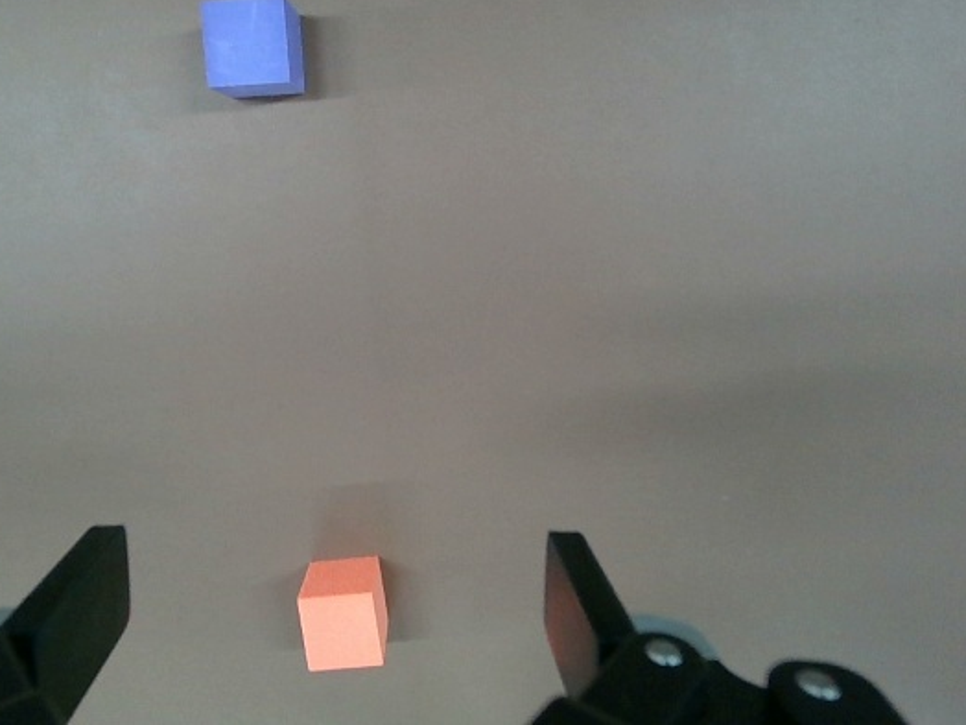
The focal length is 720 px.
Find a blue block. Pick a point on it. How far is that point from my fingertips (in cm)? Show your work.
Where the fingertips would meet: at (343, 545), depth ~ 16.4 cm
Blue block: at (251, 34), depth ~ 49.9 cm
Ahead = object depth - fingertip depth = 49.9 - 16.4 = 33.5 cm
Right of the fingertips ~ -8.6 cm
Down from the fingertips ~ -23.6 cm
Distance = sqrt(ahead**2 + right**2 + down**2) = sqrt(33.5**2 + (-8.6)**2 + (-23.6)**2) = 41.9 cm
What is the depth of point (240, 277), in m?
0.581
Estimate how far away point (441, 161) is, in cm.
55.9
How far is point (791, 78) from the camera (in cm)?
53.5
